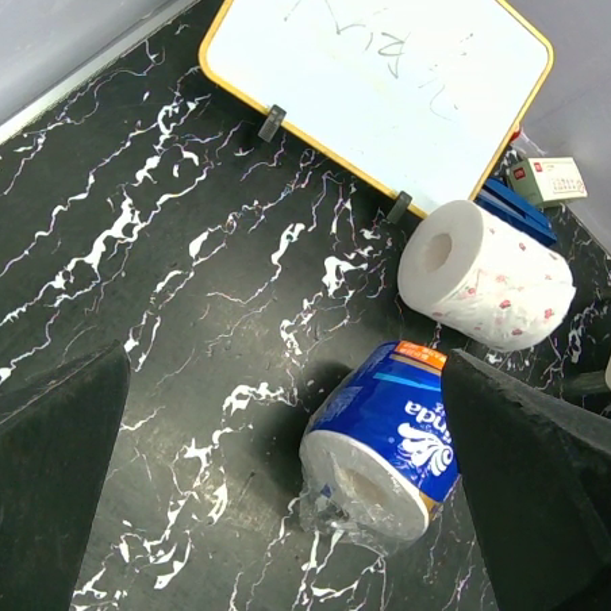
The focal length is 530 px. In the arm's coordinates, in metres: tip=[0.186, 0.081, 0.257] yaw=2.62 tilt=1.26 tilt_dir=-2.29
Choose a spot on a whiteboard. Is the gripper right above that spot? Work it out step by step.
Whiteboard: at (398, 64)
Where the gripper would land: (96, 421)
Offset right in the picture ~ 0.208 m
Offset up in the picture ~ 0.318 m
Picture right, in the arm's axes = (cos(yaw), sin(yaw)) = (cos(2.62), sin(2.62)) = (-0.867, 0.498)
Picture up, in the arm's axes = (-sin(yaw), cos(yaw)) = (-0.498, -0.867)
Move = offset right * picture right + offset up * picture up = 0.208 * (-0.867, 0.498) + 0.318 * (-0.498, -0.867) = (-0.339, -0.172) m
Target = tip + move = (0.186, 0.081) + (-0.339, -0.172) = (-0.153, -0.091) m
Distance to move = sqrt((-0.339)**2 + (-0.172)**2) = 0.380 m
Lined up (within 0.02 m)? 0.380 >= 0.02, so no
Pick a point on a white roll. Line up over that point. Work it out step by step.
White roll: at (479, 276)
Where the gripper would land: (96, 421)
Offset right in the picture ~ 0.267 m
Offset up in the picture ~ 0.121 m
Picture right, in the arm's axes = (cos(yaw), sin(yaw)) = (cos(2.62), sin(2.62)) = (-0.867, 0.498)
Picture up, in the arm's axes = (-sin(yaw), cos(yaw)) = (-0.498, -0.867)
Move = offset right * picture right + offset up * picture up = 0.267 * (-0.867, 0.498) + 0.121 * (-0.498, -0.867) = (-0.292, 0.028) m
Target = tip + move = (0.186, 0.081) + (-0.292, 0.028) = (-0.106, 0.109) m
Distance to move = sqrt((-0.292)**2 + 0.028**2) = 0.293 m
Already lined up (within 0.02 m)? 0.293 >= 0.02, so no
